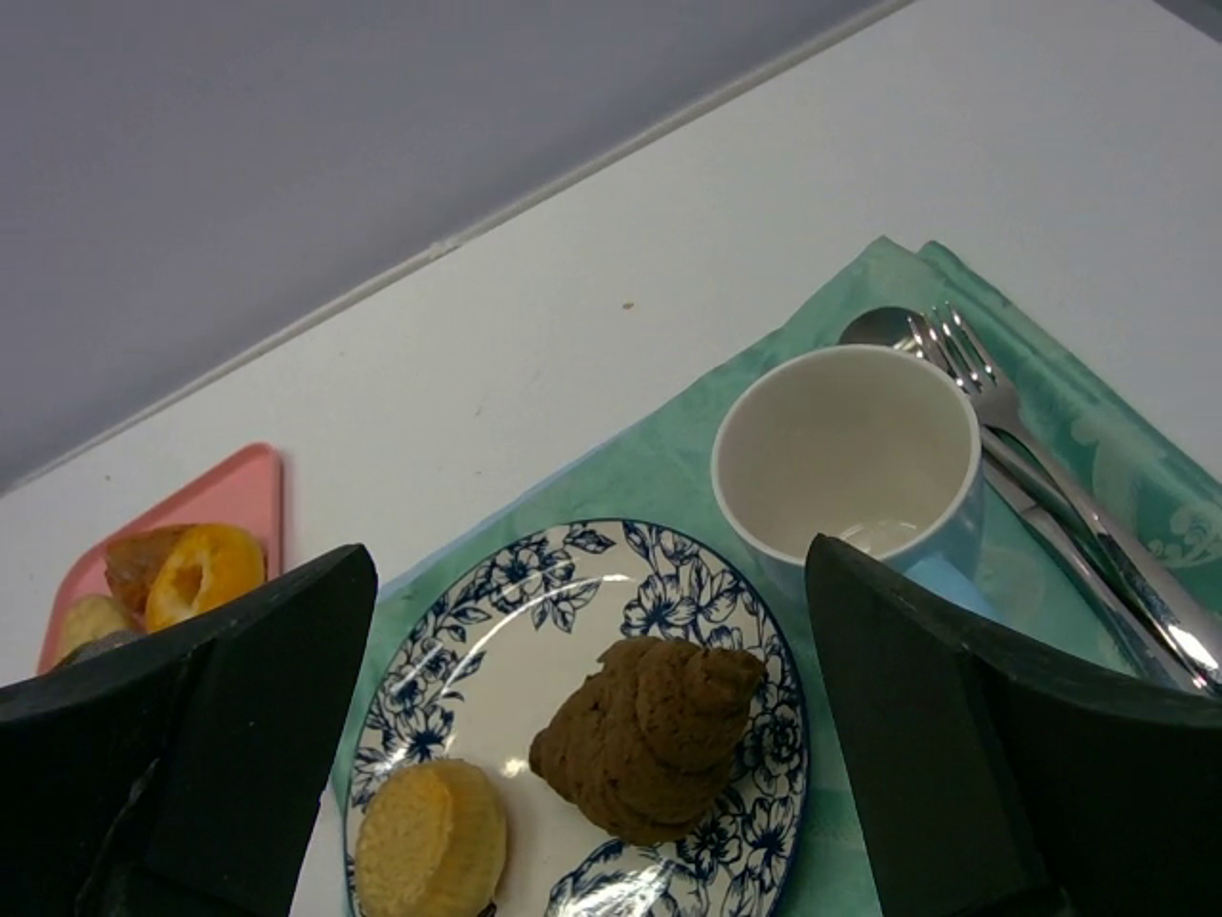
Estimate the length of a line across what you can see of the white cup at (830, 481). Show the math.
Real span ≈ 7.9 cm
Edges: (713, 481), (982, 481)
Apparent span = 982 − 713 = 269 px
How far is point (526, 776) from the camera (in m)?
0.33
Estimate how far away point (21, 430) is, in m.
0.75
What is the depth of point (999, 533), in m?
0.29
